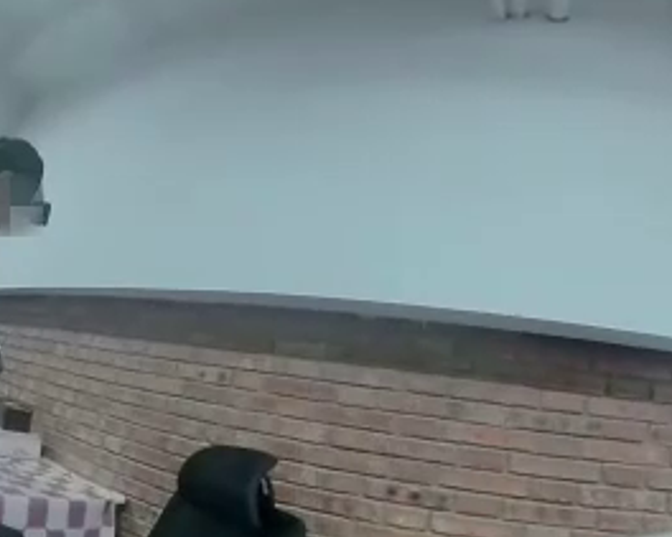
Q1. What's the depth to point (192, 113), in meters? Leave out the unit.
A1. 1.776

Q2. Which one is closer to the lens, point (418, 533) or point (344, 120), in this image?
A2. point (418, 533)

Q3. Can you measure point (344, 120) to point (192, 113), in meters? Leave out the unit.
A3. 0.788

Q4. Out of point (558, 227) and point (609, 95), which one is the farther away?
A4. point (609, 95)

Q5. Estimate the camera's range to point (299, 181). I need it in meters. Leave out the unit.
A5. 1.290

Q6. Guess how far point (380, 367) is from the lens. I need it in meters. Leave out the unit.
A6. 1.026

Q7. How far is point (558, 227) to point (380, 367), in meters? Leave out the unit.
A7. 0.604

